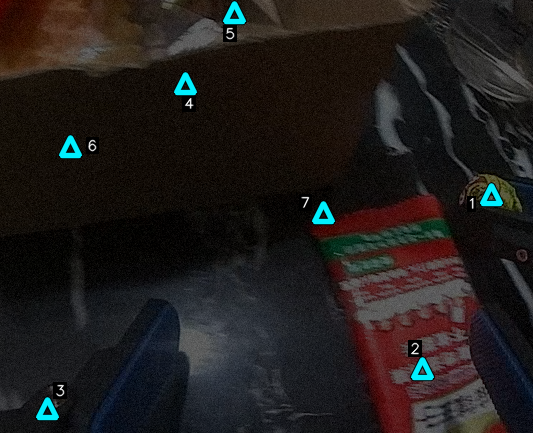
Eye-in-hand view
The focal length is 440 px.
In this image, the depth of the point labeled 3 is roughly seven centimetres.
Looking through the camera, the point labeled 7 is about eighteen centimetres away.
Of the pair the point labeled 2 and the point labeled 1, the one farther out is the point labeled 1.
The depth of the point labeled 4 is ten centimetres.
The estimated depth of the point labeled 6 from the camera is eleven centimetres.
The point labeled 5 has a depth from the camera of twenty-two centimetres.
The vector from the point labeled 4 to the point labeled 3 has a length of eight centimetres.
